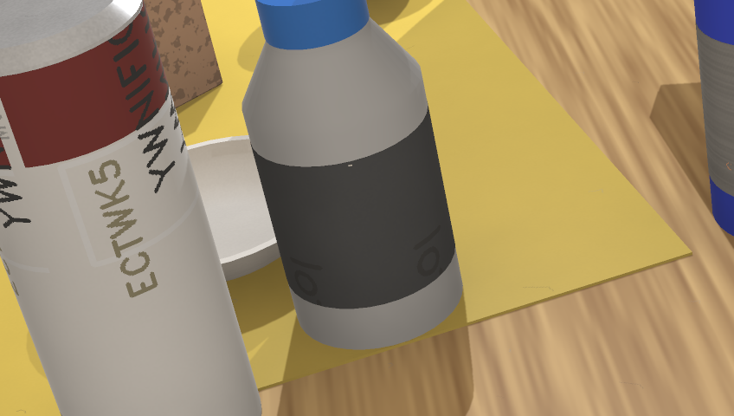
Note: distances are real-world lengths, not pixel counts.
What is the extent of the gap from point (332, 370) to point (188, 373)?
0.211 feet

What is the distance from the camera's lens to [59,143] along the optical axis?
33.9 cm

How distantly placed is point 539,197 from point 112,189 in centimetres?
18.4

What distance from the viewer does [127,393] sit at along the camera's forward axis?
376 mm

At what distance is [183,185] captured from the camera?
14.43 inches

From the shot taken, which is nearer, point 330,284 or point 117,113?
point 117,113

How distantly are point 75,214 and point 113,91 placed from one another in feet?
0.103

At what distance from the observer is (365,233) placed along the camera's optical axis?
41.5 cm

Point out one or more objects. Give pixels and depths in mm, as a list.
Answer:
- bottle [350,175]: 406 mm

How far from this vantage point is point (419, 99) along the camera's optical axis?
0.413m

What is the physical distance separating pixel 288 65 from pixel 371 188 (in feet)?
0.135

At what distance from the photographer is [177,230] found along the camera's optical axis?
366 mm

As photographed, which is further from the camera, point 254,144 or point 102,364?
point 254,144

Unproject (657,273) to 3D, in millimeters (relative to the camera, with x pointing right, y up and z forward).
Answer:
(87, -20, 442)

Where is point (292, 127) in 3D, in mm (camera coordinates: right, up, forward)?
(-20, 22, 401)

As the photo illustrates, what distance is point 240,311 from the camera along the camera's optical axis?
1.532ft

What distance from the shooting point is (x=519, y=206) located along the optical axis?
0.488 meters

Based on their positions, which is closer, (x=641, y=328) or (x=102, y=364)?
(x=102, y=364)
